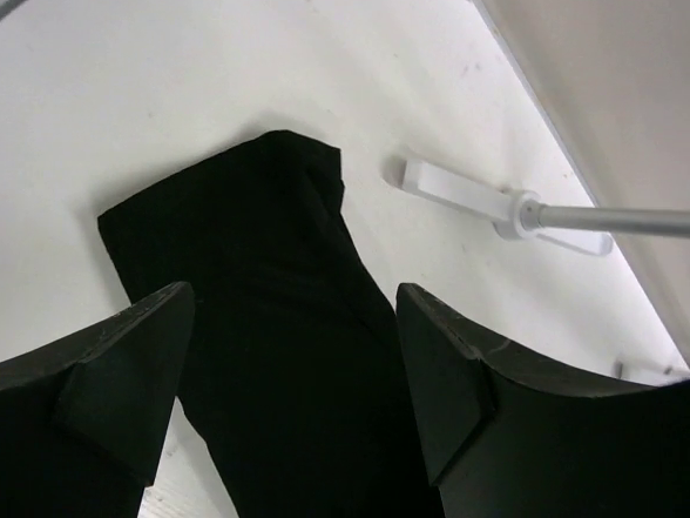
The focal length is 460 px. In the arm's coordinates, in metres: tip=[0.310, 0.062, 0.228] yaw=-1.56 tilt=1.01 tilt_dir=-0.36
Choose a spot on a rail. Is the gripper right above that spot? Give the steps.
Rail: at (458, 186)
Going straight down, the gripper lands at: (165, 270)
Gap right in the image ≈ 0.290 m
Gap up in the image ≈ 0.078 m
Image right, in the arm's axes = (cos(yaw), sin(yaw)) = (cos(-1.56), sin(-1.56)) = (0.011, -1.000)
Image up, in the arm's axes = (-sin(yaw), cos(yaw)) = (1.000, 0.011)
Move = gap right * image right + gap up * image up = 0.290 * (0.011, -1.000) + 0.078 * (1.000, 0.011) = (0.081, -0.289) m
Target = tip + move = (0.310, 0.062) + (0.081, -0.289) = (0.391, -0.227) m
Length of the move = sqrt(0.081^2 + (-0.289)^2) = 0.300 m
Lined up (within 0.02 m)? 0.300 >= 0.02, so no
